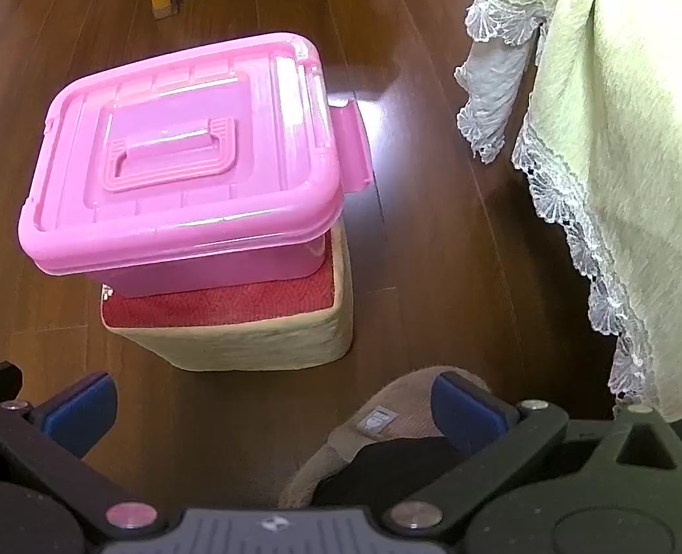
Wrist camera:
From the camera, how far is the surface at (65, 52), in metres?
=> Around 0.884 metres.
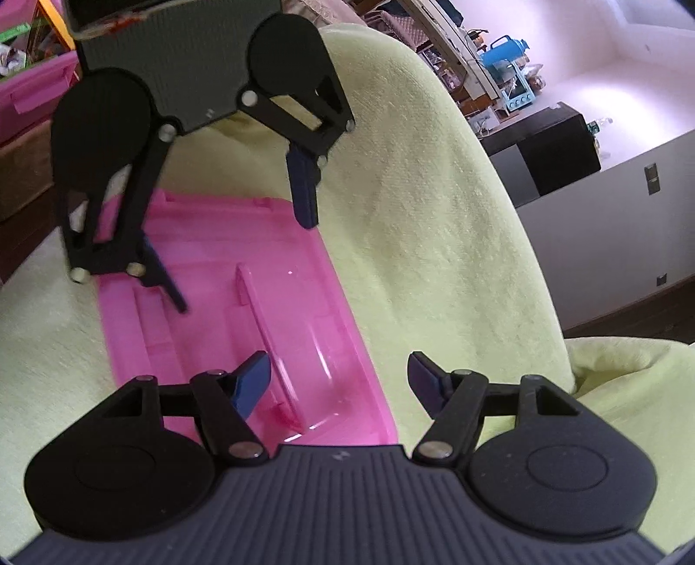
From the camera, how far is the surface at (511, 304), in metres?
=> Around 0.338 metres.
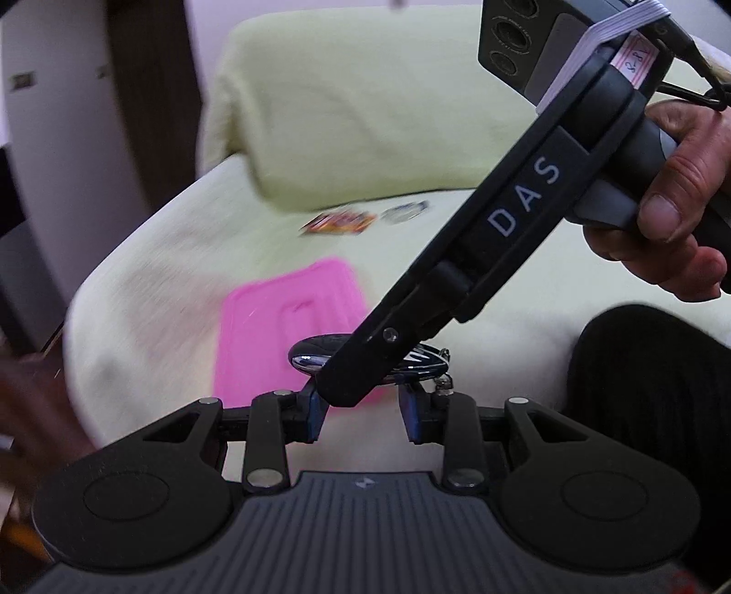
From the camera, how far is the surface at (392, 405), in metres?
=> Around 0.306 metres.
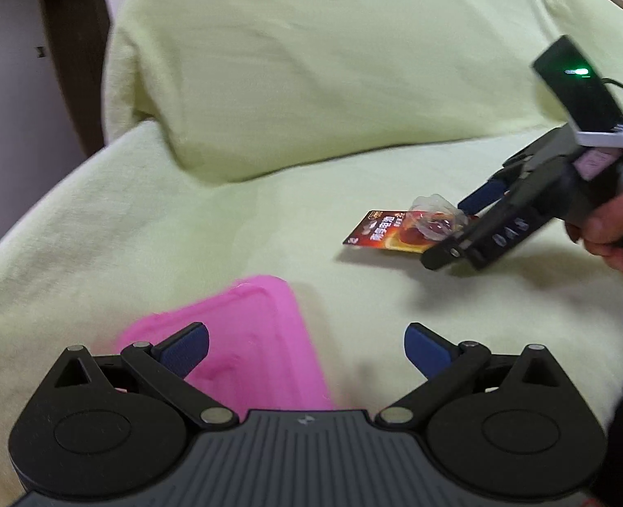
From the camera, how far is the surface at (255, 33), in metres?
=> Around 0.368 metres.
